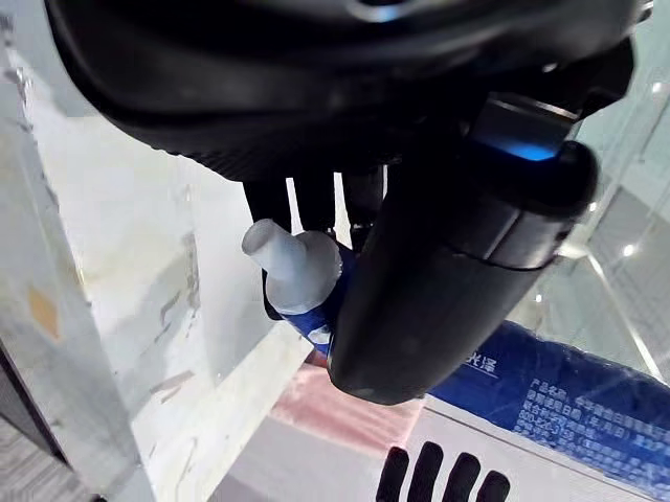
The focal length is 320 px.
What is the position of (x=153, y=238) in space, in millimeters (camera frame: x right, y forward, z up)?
(-148, 237, 19)

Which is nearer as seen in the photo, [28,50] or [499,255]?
[499,255]

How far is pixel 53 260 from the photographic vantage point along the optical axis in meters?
0.183

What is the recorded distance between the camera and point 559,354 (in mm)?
111

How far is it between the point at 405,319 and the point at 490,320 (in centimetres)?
1.8

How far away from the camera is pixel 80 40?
0.157 ft

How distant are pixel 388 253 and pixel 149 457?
1.283 feet

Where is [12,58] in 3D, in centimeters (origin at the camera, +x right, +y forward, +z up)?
(-15.0, 13.4, 9.1)

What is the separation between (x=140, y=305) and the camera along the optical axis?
0.248 meters

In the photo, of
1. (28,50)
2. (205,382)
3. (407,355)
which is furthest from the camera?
(205,382)

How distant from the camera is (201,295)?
31.6 cm

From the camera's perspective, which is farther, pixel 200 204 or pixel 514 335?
pixel 200 204

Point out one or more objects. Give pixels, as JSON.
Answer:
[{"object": "white cap", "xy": [295, 266]}]

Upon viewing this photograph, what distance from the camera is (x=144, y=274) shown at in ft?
0.791

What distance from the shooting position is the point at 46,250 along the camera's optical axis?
178 mm

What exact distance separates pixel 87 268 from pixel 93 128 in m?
0.085

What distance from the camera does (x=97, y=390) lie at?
0.822 feet

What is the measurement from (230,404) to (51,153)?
407mm
